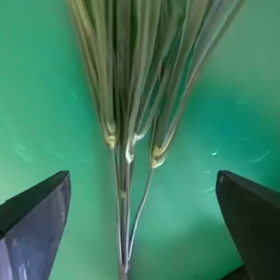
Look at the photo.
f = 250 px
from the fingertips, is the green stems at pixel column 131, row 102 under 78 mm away yes
